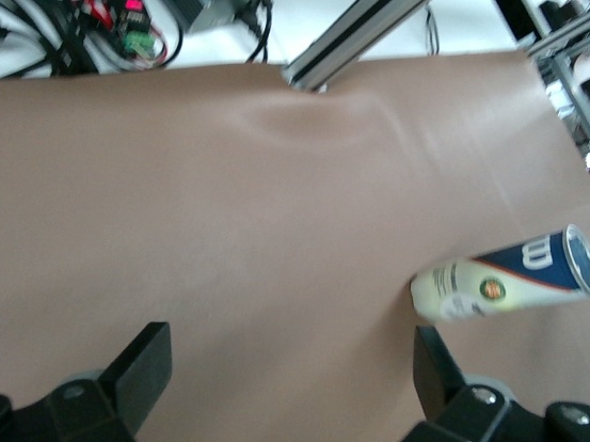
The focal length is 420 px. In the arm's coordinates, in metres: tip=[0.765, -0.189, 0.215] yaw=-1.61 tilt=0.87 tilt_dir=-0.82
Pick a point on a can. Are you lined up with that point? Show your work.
Can: at (508, 278)
Spot straight below the gripper: (127, 381)
Offset right in the picture ~ 0.345 m
Offset up in the picture ~ 0.105 m
Picture right, in the arm's axes = (cos(yaw), sin(yaw)) = (cos(-1.61), sin(-1.61)) = (-0.039, -0.999)
Picture up, in the arm's axes = (-sin(yaw), cos(yaw)) = (0.999, -0.039)
Move = offset right * picture right + offset up * picture up = 0.345 * (-0.039, -0.999) + 0.105 * (0.999, -0.039) = (0.091, -0.349) m
New position = tip + move = (0.765, -0.189) + (0.091, -0.349) = (0.856, -0.538) m
Distance to move = sqrt(0.091**2 + (-0.349)**2) = 0.361 m
Lined up (within 0.02 m)? 0.361 >= 0.02, so no
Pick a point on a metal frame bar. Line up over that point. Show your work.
Metal frame bar: at (401, 1)
Spot straight below the gripper: (127, 381)
Offset right in the picture ~ 0.147 m
Offset up in the picture ~ 0.347 m
Picture right, in the arm's axes = (cos(yaw), sin(yaw)) = (cos(-1.61), sin(-1.61)) = (-0.039, -0.999)
Picture up, in the arm's axes = (-sin(yaw), cos(yaw)) = (0.999, -0.039)
Move = offset right * picture right + offset up * picture up = 0.147 * (-0.039, -0.999) + 0.347 * (0.999, -0.039) = (0.341, -0.160) m
New position = tip + move = (0.765, -0.189) + (0.341, -0.160) = (1.106, -0.349) m
Distance to move = sqrt(0.341**2 + (-0.160)**2) = 0.377 m
Lined up to begin with (within 0.02 m)? 0.377 >= 0.02, so no
